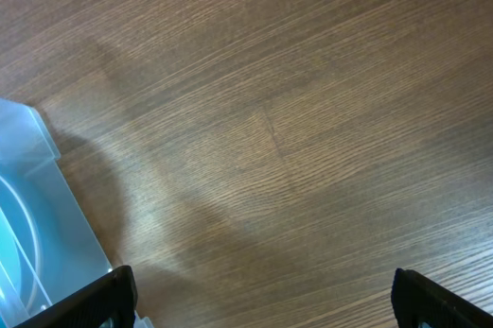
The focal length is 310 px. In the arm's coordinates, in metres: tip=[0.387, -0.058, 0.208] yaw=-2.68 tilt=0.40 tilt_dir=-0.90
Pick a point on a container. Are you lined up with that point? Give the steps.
Container: at (38, 254)
Where the gripper would land: (291, 194)
Error right in the picture ≈ -0.222 m
Error up in the picture ≈ -0.049 m
Picture right, in the arm's axes = (cos(yaw), sin(yaw)) = (cos(-2.68), sin(-2.68)) = (-0.895, -0.445)
Picture up, in the arm's axes = (-sin(yaw), cos(yaw)) = (0.445, -0.895)
Move = error right × picture right + error up × picture up = -0.222 × (-0.895, -0.445) + (-0.049) × (0.445, -0.895) = (0.177, 0.143) m
New position = tip + move = (0.387, -0.058) + (0.177, 0.143) = (0.564, 0.085) m
Distance to move = √(0.177² + 0.143²) = 0.228 m
Lined up (within 0.02 m)? 0.228 ≥ 0.02, so no
